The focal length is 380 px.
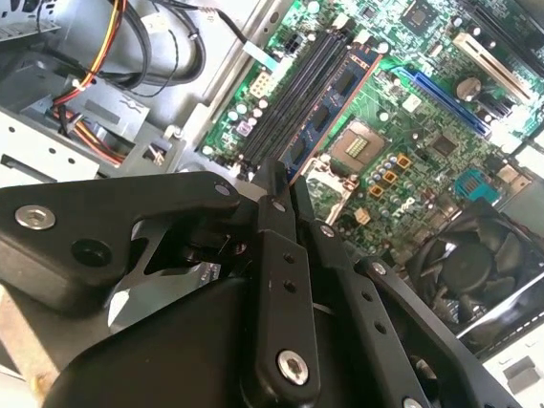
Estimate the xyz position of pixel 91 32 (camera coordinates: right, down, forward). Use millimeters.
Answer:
(-147, -140, 299)

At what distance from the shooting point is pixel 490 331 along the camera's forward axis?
0.272m

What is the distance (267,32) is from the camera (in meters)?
0.302

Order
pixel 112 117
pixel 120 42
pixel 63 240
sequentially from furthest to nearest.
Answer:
1. pixel 120 42
2. pixel 112 117
3. pixel 63 240

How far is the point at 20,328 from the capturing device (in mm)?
62

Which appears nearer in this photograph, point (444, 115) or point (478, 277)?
point (478, 277)

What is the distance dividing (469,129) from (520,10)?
0.323ft

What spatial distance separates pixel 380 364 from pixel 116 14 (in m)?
0.270

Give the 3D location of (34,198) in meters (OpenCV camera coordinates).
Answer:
(-0.047, -0.001, 0.073)

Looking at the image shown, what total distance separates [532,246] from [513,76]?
140 millimetres

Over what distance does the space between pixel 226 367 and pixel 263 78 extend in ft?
0.886

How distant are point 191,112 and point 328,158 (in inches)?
5.20

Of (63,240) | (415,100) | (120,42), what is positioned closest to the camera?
(63,240)

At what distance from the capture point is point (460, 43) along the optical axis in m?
0.288

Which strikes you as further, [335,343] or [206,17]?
[206,17]

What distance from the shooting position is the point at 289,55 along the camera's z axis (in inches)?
11.83

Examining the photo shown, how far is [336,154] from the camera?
1.139 ft

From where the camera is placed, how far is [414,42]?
0.300 m

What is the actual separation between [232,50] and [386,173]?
177 mm

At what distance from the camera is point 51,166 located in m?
0.192

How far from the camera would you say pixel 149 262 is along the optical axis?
0.099 meters

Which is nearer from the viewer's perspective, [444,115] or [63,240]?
[63,240]

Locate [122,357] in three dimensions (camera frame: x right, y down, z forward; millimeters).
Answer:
(-23, 24, 58)
